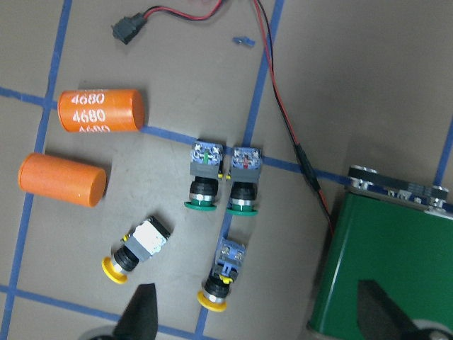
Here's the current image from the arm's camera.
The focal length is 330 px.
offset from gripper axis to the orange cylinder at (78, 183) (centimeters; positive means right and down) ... -17.8, -2.1
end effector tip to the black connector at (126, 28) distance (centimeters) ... 33.1
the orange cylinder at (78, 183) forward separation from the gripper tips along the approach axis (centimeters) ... 20.1
